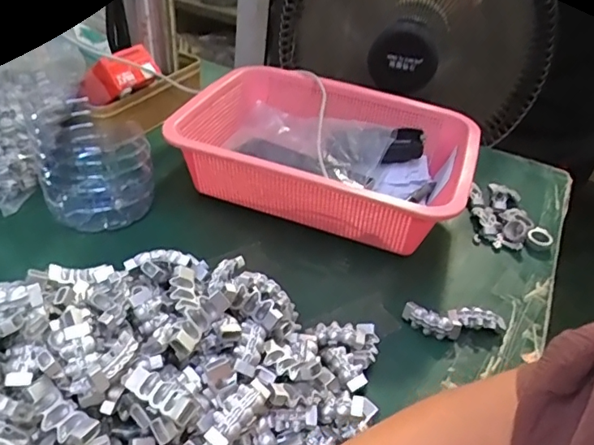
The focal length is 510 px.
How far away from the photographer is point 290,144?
0.623 meters

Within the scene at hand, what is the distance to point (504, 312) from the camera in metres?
0.468

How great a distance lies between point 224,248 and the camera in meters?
0.503

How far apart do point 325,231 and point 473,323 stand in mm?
164

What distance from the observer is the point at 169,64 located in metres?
0.677

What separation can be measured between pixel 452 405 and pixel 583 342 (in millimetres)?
77

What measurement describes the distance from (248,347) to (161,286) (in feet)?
0.280

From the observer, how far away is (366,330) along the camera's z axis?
16.33 inches

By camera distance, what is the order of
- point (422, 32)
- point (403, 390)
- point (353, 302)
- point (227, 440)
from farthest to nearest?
point (422, 32) > point (353, 302) > point (403, 390) > point (227, 440)

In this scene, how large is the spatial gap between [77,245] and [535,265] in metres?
0.452

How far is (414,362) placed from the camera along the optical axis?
1.354 ft

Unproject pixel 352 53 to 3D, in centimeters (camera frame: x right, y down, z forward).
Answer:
(7.6, -23.2, 70.5)

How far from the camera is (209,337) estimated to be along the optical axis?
344 mm

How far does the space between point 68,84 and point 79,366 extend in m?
0.388

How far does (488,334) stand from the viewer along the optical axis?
44.2cm

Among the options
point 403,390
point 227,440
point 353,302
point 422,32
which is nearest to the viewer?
point 227,440

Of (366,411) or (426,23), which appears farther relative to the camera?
(426,23)

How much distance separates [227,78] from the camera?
1.995 feet

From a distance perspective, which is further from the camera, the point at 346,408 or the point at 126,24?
the point at 126,24

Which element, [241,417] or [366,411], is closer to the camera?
[241,417]

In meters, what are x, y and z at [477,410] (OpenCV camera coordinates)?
(0.098, 0.102, 0.280)

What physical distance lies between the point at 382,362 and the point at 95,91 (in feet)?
1.423

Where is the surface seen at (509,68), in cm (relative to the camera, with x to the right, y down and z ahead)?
(30.2, -21.9, 73.0)
